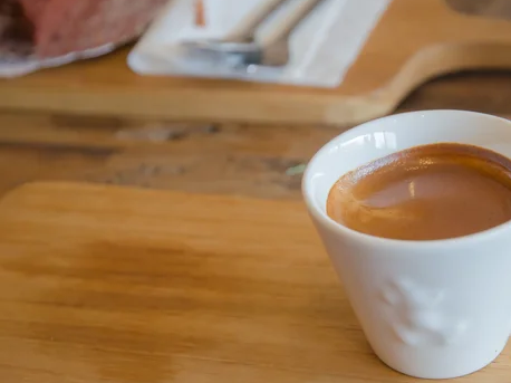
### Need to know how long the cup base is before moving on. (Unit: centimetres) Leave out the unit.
3.6

